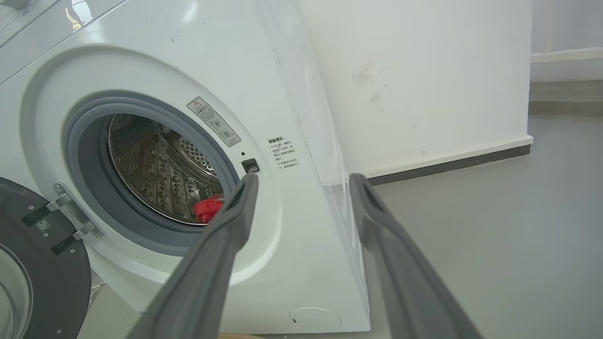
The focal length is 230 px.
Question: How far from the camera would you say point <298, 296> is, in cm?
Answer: Approximately 48.6 centimeters.

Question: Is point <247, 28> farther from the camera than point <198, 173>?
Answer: Nope.

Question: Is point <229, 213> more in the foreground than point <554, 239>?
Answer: Yep.

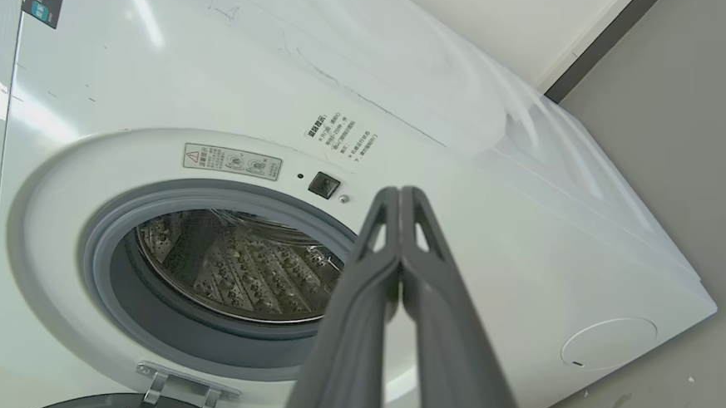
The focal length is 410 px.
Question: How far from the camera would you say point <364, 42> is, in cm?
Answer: Approximately 39.3 centimeters.

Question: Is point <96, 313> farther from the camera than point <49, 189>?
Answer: Yep.

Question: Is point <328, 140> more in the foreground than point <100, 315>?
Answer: Yep.

